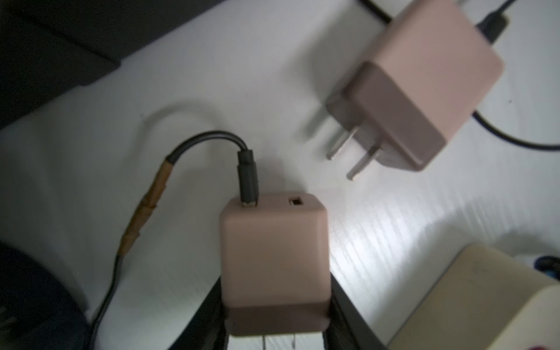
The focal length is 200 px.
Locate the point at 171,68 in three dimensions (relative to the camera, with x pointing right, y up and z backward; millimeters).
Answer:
(-43, 40, -77)

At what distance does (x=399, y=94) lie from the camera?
0.062 metres

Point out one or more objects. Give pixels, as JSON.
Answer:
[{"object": "pink plug adapter", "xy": [272, 257]}]

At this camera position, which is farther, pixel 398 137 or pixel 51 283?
pixel 51 283

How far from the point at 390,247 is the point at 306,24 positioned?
0.101 metres

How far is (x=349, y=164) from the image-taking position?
0.290 ft

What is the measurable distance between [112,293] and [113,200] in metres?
0.042

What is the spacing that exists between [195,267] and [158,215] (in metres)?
0.028

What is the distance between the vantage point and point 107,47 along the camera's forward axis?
0.213ft

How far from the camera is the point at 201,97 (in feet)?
0.261

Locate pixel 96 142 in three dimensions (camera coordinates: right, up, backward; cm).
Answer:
(-7.6, 1.3, -8.0)

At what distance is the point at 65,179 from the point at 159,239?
0.045 m

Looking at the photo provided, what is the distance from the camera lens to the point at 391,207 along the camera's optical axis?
0.093 meters

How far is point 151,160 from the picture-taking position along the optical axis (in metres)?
0.083

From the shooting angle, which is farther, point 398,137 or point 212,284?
point 212,284

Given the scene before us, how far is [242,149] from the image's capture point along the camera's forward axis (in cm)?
7.3

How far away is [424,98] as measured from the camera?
0.063 metres
